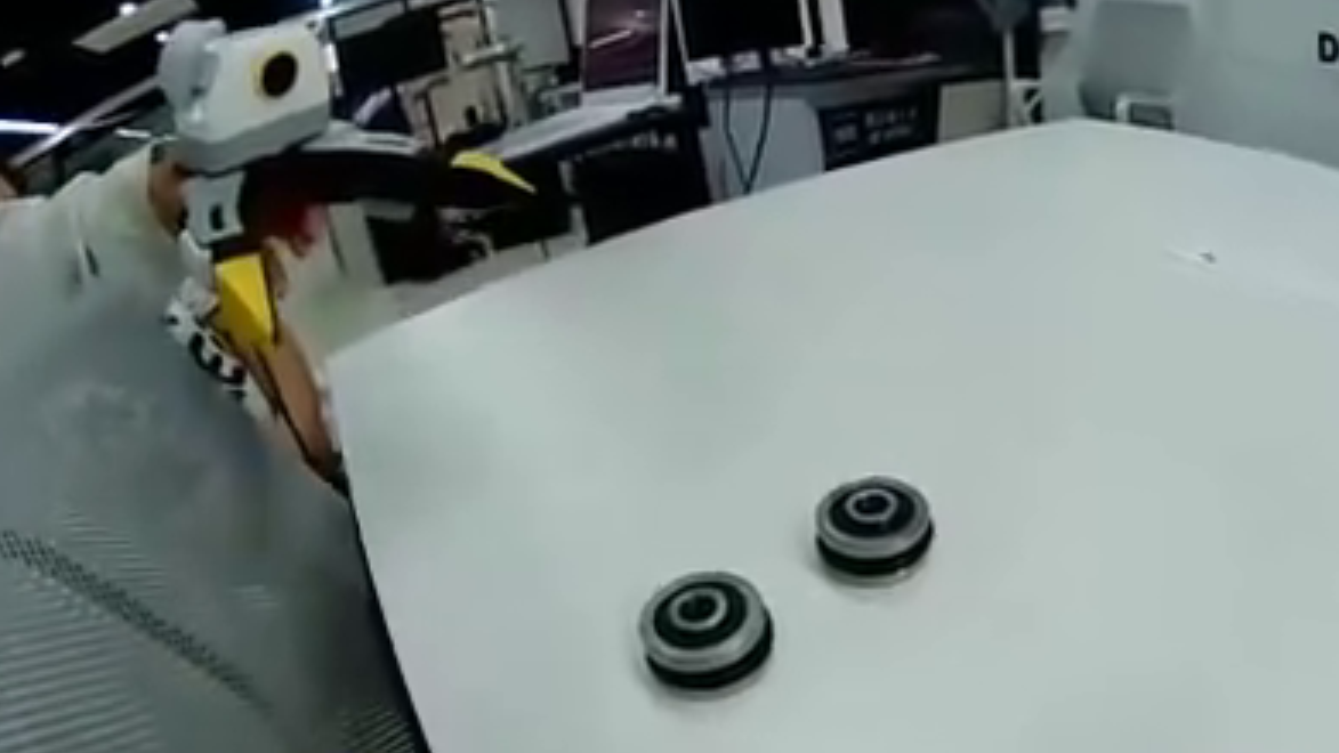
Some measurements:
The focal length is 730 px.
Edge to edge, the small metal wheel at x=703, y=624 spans 1.7 in.
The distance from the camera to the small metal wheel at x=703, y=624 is 8.8 in.
